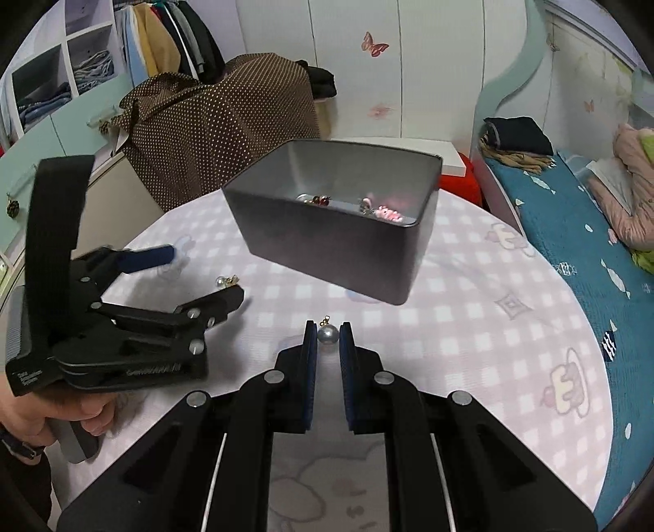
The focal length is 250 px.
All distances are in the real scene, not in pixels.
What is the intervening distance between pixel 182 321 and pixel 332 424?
97 mm

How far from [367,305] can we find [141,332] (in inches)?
5.50

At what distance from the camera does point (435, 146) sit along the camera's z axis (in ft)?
3.35

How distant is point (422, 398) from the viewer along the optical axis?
63 mm

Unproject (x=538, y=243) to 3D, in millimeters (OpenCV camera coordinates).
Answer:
(599, -65, 528)

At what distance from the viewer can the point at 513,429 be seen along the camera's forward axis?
0.301 feet

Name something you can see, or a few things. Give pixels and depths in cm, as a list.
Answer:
- tin [335, 249]: 15.3 cm

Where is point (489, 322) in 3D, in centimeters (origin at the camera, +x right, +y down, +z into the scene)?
(11.0, 3.8, 14.2)

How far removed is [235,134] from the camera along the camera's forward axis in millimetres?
508

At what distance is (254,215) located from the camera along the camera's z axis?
0.17 metres

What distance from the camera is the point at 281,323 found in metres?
0.17

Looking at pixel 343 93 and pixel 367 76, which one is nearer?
pixel 367 76

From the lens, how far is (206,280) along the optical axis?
0.673ft

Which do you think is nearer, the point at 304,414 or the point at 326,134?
the point at 304,414

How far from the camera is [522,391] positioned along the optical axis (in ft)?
0.34

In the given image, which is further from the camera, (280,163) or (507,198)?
(507,198)

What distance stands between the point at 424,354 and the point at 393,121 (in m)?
1.24

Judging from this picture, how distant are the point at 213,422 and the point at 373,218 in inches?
4.30
